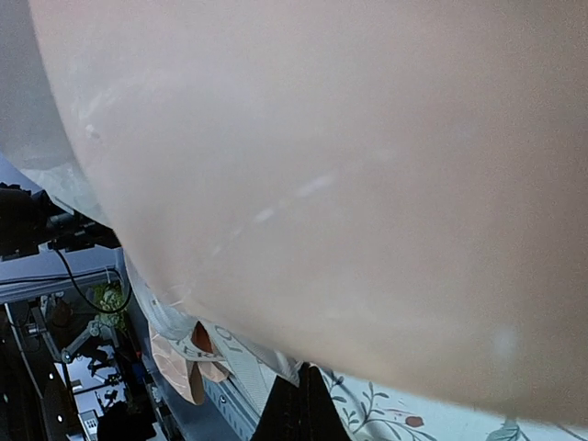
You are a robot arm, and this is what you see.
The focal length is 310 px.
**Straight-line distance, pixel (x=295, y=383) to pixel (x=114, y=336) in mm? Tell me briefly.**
The straight-line distance between pixel (x=295, y=383) and pixel (x=114, y=336) is 1480 millimetres.

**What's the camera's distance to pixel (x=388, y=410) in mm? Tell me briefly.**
Pixel (x=388, y=410) has a depth from the camera of 133 millimetres.

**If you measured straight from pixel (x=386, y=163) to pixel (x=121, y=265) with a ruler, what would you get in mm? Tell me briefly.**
The vector from pixel (x=386, y=163) to pixel (x=121, y=265) has a length of 784 millimetres.

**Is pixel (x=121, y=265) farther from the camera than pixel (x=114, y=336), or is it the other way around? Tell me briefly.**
Of the two, pixel (x=121, y=265) and pixel (x=114, y=336), the farther is pixel (x=114, y=336).

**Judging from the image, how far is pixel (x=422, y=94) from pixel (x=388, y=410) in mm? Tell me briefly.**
Between pixel (x=422, y=94) and pixel (x=388, y=410), the distance is 143 millimetres.

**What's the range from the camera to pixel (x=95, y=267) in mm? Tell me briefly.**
The camera sees pixel (x=95, y=267) at a depth of 725 millimetres.

